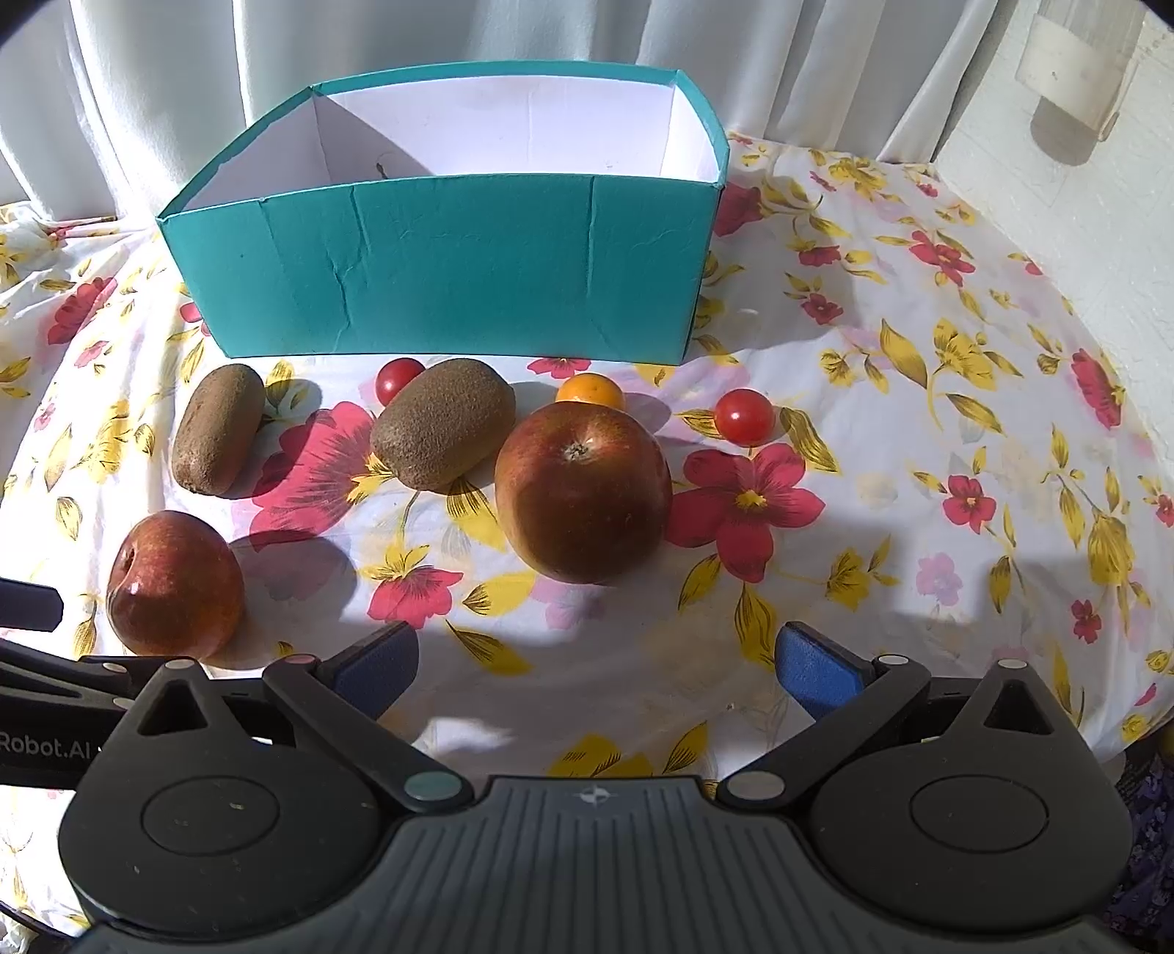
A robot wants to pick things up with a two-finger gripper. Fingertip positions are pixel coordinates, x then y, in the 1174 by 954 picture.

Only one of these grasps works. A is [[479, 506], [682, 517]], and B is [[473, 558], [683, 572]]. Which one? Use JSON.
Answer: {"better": "A", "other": "slips"}

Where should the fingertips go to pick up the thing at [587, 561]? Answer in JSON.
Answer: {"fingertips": [[470, 498], [691, 514]]}

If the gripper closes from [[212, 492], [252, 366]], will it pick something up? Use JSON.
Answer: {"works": false, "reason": "blocked"}

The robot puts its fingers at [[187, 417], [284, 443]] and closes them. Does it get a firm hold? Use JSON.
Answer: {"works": true}

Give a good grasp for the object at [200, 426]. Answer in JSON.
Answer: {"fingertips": [[169, 448], [288, 441]]}

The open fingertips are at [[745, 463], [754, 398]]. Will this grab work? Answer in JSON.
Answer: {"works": true}

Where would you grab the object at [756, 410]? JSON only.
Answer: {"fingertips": [[684, 451], [788, 402]]}

